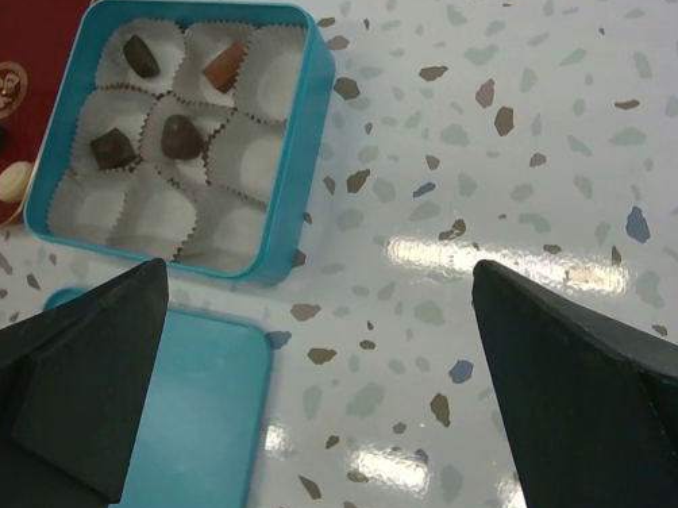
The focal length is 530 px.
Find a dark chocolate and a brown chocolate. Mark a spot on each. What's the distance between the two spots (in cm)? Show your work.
Dark chocolate: pixel (138, 53), depth: about 41.7 cm
Brown chocolate: pixel (222, 72), depth: about 39.6 cm
Difference across the image: about 7.3 cm
Depth difference = 41.7 - 39.6 = 2.1 cm
Distance = sqrt(difference across the image^2 + depth difference^2) = sqrt(7.3^2 + 2.1^2) = 7.6 cm
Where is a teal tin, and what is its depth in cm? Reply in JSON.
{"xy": [111, 12], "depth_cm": 40.3}
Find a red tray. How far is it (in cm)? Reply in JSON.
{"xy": [11, 15], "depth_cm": 49.1}
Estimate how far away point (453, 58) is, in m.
0.37
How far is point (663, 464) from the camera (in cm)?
6.6
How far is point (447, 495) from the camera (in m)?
0.31
